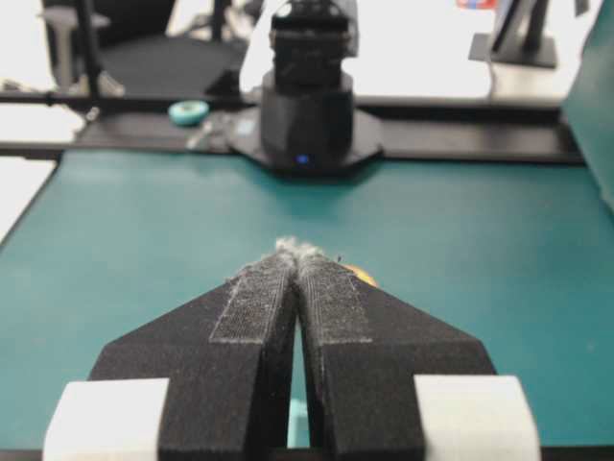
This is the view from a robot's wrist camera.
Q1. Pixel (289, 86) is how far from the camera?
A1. 60.2 cm

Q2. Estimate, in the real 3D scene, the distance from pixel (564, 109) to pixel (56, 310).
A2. 58.1 cm

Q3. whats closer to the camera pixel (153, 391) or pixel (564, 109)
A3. Pixel (153, 391)

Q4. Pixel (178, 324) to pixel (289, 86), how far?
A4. 52.4 cm

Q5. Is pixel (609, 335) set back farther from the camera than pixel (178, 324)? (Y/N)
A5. Y

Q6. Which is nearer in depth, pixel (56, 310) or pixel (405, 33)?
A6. Pixel (56, 310)

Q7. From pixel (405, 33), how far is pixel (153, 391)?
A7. 96.0 cm

